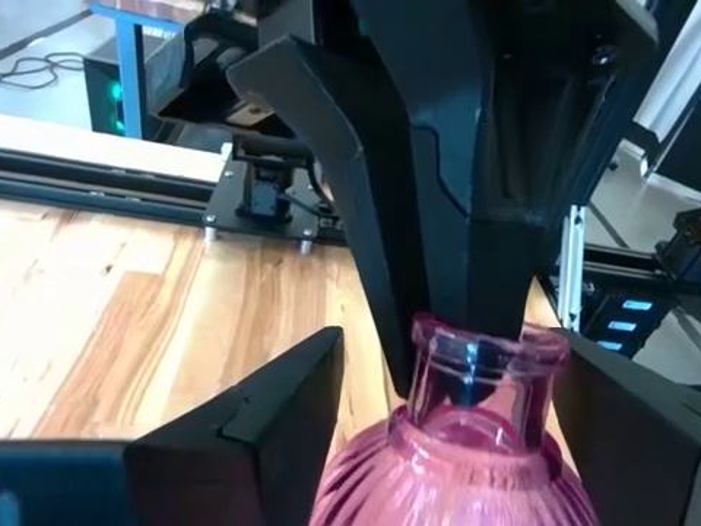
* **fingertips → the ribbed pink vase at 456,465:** 1.4 in
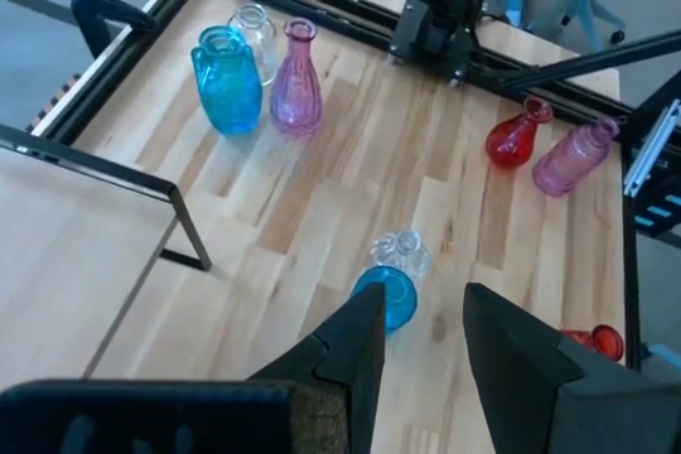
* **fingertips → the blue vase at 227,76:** 16.8 in
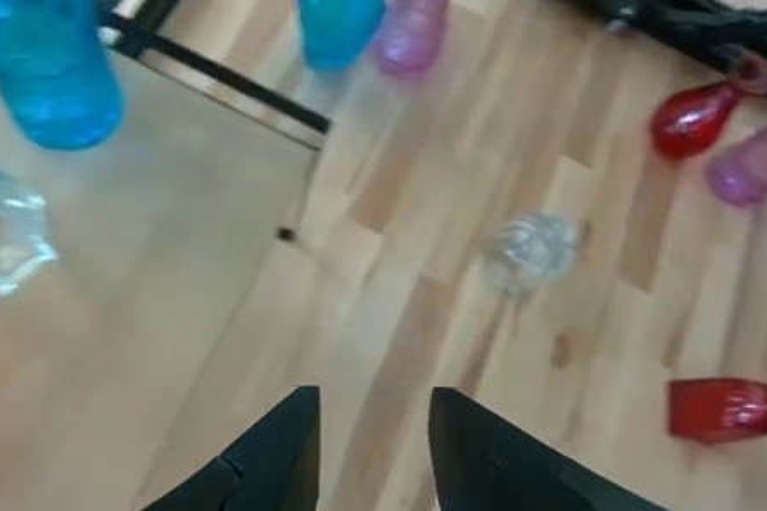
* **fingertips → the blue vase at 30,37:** 9.9 in
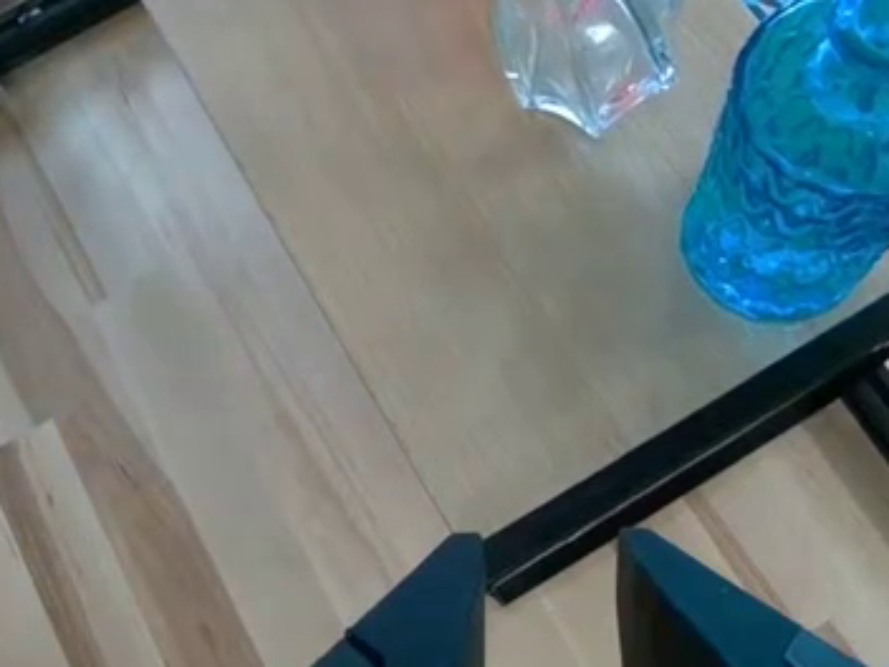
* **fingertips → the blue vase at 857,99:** 5.8 in
